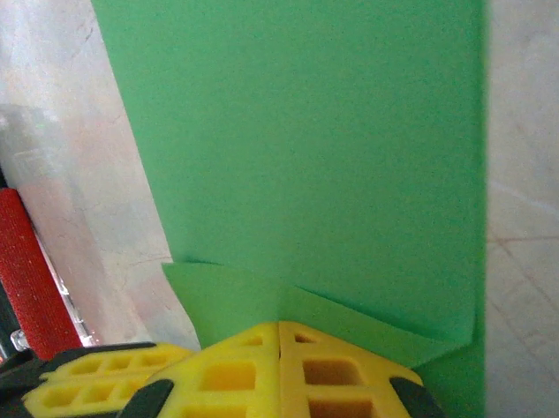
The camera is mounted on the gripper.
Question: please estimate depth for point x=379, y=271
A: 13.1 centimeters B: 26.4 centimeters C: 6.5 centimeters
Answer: C

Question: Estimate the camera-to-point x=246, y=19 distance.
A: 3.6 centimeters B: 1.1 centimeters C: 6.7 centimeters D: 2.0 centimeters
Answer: C

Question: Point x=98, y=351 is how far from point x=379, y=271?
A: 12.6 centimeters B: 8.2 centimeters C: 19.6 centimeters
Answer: A

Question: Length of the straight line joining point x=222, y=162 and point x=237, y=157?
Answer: 0.7 centimeters

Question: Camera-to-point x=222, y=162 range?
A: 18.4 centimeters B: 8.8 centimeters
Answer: B

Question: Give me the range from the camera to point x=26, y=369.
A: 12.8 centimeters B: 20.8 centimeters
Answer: A

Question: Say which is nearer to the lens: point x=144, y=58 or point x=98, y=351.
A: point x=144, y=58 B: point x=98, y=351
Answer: A

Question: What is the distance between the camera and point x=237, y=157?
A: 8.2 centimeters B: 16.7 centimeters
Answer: A

